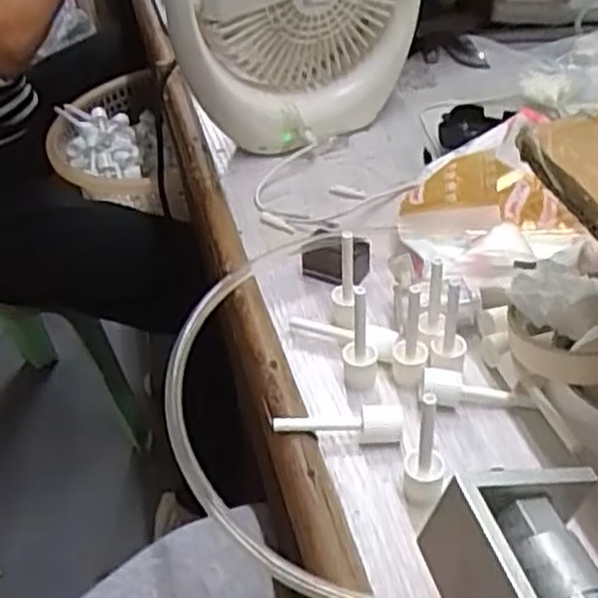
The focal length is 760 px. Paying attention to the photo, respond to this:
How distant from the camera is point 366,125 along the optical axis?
2.115 ft

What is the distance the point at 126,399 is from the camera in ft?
4.00

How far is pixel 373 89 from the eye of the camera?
0.61 metres

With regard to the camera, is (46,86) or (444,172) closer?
(444,172)

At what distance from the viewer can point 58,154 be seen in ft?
3.26

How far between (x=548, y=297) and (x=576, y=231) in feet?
0.40

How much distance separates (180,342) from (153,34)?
0.56 metres

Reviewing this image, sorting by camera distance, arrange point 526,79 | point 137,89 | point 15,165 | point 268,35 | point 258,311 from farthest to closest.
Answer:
point 137,89 → point 15,165 → point 526,79 → point 268,35 → point 258,311

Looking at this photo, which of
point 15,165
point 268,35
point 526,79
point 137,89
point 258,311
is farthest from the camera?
point 137,89

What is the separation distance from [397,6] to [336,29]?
55 millimetres

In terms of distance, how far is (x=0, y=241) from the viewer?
34.68 inches

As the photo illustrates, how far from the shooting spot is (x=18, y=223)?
88.0 cm

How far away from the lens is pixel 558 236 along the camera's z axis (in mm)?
481

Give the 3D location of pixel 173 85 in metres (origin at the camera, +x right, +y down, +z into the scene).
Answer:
(-0.121, -0.205, 0.720)

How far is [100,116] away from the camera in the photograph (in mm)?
1042

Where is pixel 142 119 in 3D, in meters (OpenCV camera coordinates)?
(-0.227, -0.261, 1.090)

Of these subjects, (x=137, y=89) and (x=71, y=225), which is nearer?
(x=71, y=225)

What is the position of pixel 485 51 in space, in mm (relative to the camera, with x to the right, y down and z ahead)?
(176, -234, 697)

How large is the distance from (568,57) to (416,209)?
0.20m

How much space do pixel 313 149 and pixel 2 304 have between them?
0.50 meters

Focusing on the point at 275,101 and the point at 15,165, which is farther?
the point at 15,165

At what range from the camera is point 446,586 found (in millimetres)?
251

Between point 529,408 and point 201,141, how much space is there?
357 millimetres
